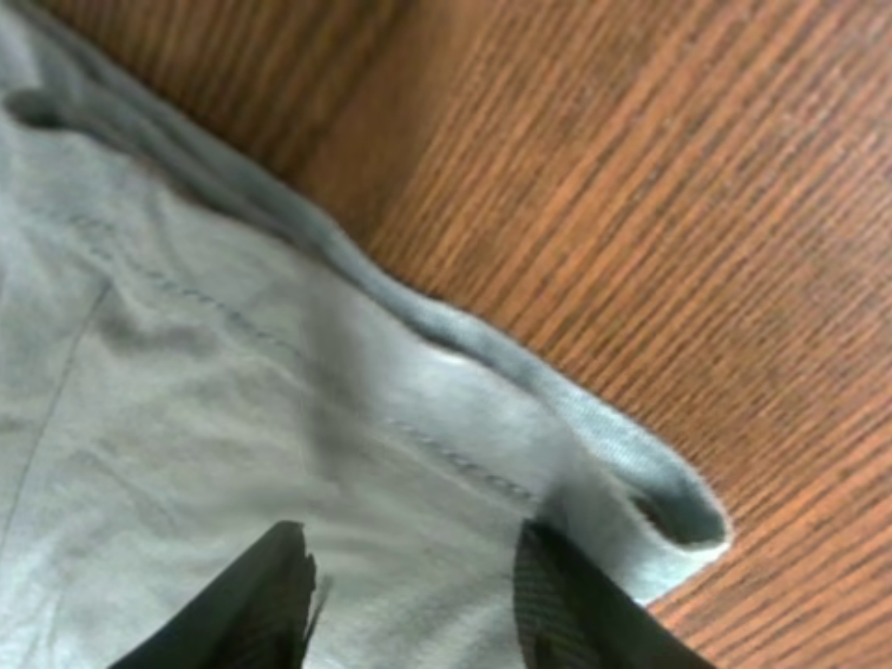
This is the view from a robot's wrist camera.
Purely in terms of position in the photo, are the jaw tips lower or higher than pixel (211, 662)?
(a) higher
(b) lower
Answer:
a
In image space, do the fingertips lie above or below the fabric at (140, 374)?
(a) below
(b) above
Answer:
a
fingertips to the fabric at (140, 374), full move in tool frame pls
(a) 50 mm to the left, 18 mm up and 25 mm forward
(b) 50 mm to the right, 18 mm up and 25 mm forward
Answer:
a
